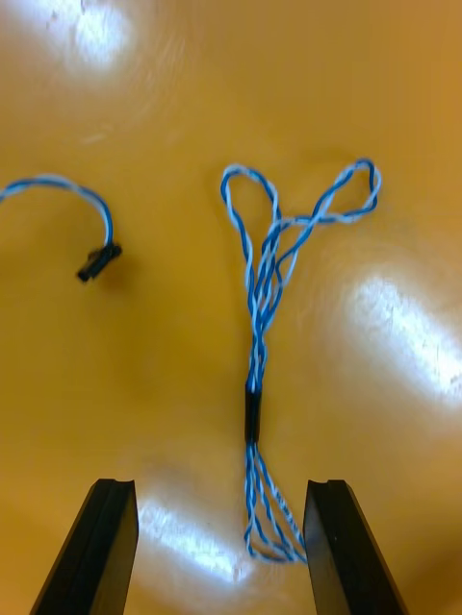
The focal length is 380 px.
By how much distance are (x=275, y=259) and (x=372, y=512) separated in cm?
10.2

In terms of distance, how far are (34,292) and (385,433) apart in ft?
0.401

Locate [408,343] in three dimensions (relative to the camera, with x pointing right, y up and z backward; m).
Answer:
(0.059, -0.012, -0.121)

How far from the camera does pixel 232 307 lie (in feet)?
0.375

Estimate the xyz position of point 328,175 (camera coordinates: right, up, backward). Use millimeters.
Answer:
(29, 37, -105)

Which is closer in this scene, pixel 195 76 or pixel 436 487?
pixel 195 76

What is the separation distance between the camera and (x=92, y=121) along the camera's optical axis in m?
0.099

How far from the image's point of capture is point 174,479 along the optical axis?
130mm

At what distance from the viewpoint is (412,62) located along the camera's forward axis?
0.099 m

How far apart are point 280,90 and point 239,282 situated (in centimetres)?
5.2

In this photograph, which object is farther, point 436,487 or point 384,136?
point 436,487

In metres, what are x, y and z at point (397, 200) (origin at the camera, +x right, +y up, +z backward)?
(0.050, 0.031, -0.108)

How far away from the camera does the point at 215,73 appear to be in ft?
0.319

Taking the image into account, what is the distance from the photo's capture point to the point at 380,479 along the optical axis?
0.135m

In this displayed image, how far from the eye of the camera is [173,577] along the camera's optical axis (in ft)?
0.469

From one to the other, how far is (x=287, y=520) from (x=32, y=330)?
0.363 feet

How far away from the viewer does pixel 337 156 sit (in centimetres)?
10.4

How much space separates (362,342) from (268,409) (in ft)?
0.122

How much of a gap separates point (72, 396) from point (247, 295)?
0.064 m

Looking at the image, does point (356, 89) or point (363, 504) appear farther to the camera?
point (363, 504)

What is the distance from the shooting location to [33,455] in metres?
0.125
